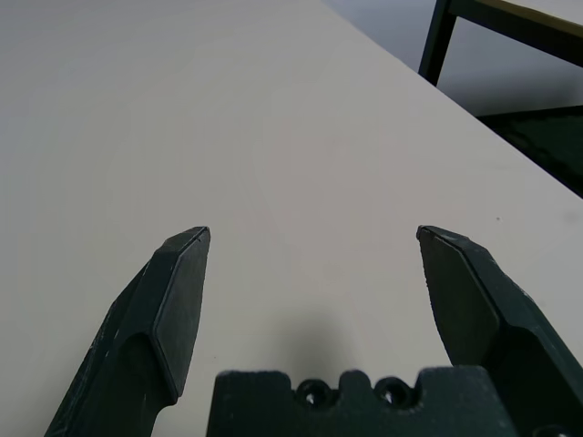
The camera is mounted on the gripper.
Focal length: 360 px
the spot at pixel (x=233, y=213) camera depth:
22.2 centimeters
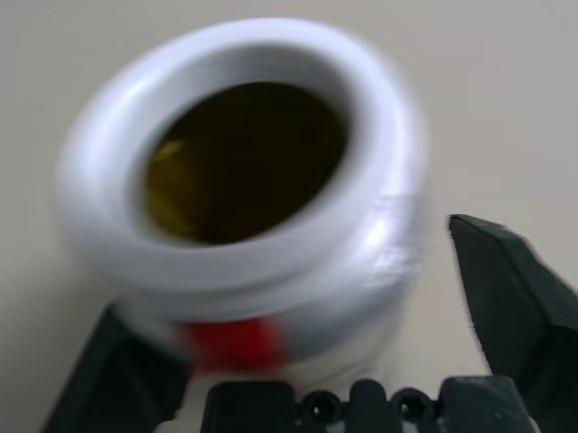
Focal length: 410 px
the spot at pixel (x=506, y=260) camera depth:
8.4 centimeters
